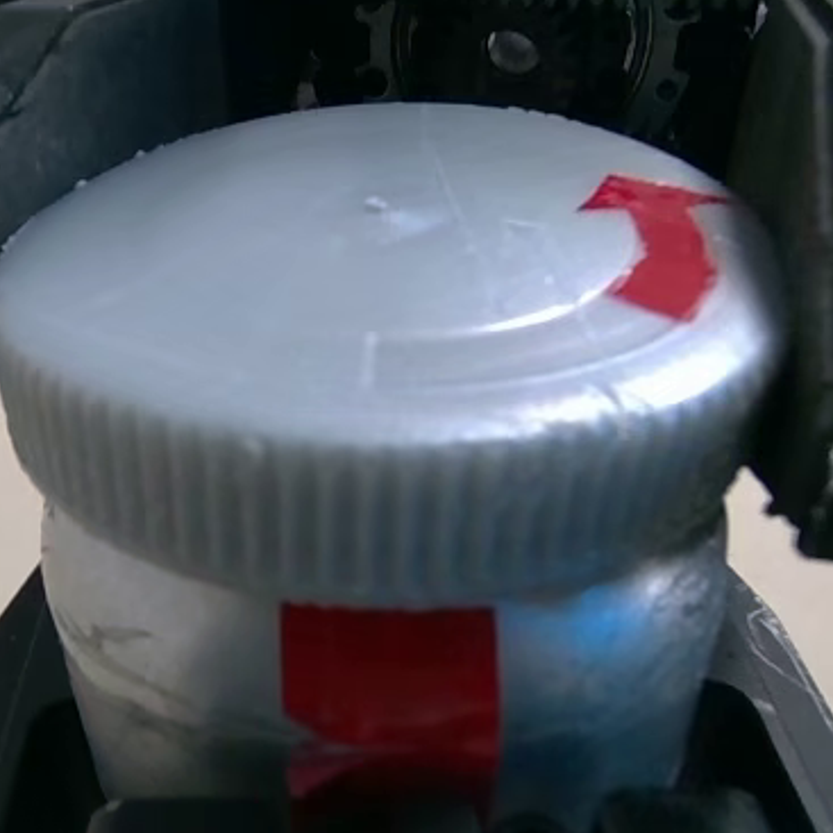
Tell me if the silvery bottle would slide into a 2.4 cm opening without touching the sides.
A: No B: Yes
A
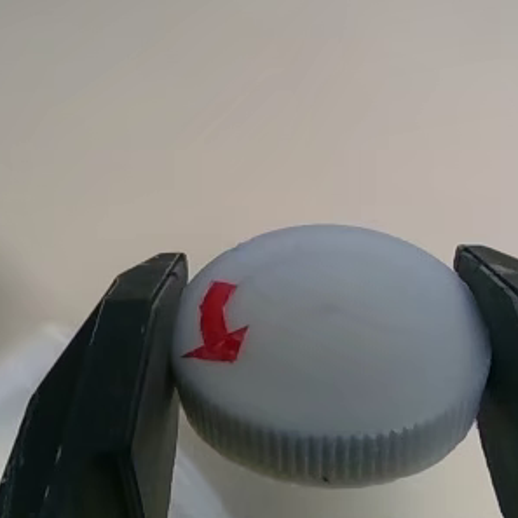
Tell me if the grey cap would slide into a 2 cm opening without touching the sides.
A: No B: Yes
A
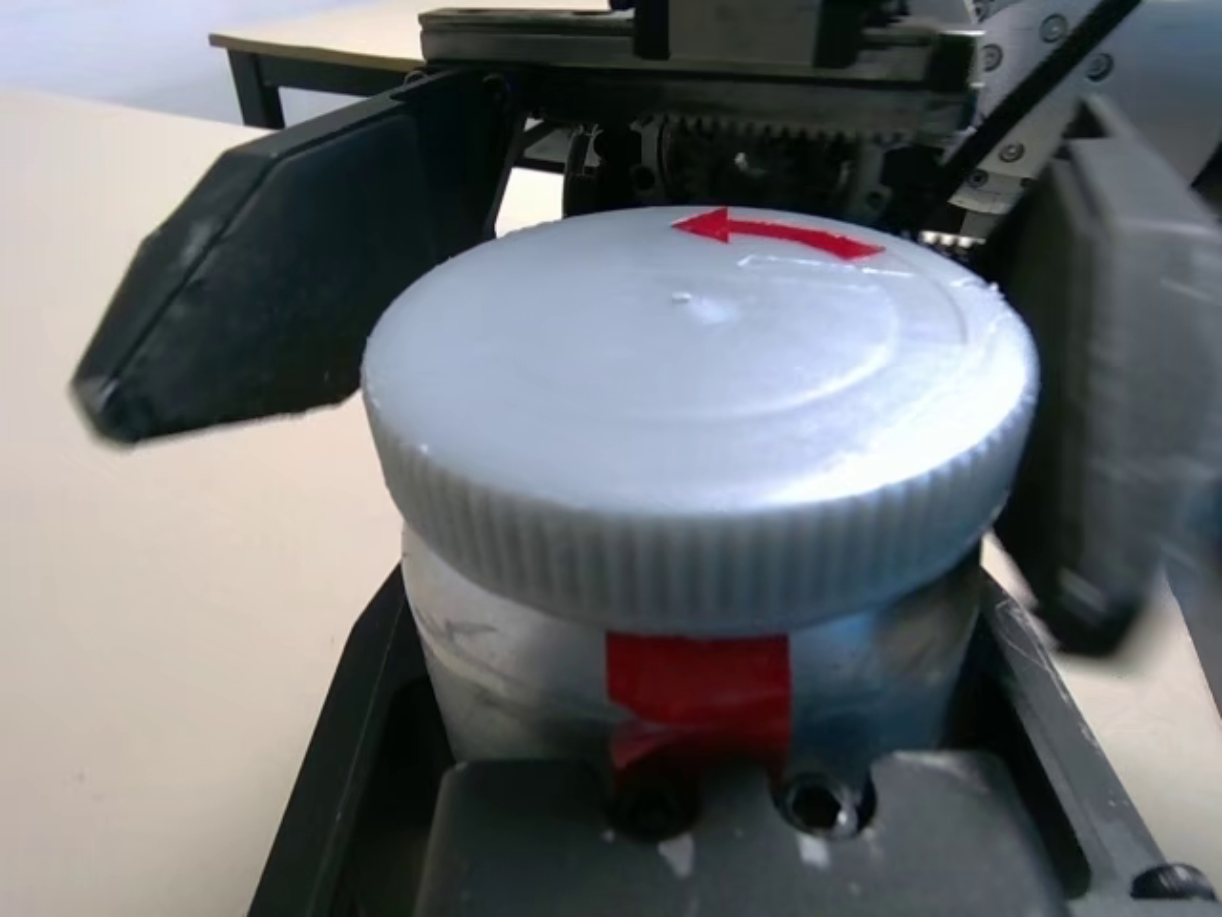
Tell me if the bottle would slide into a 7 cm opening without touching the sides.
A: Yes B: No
A
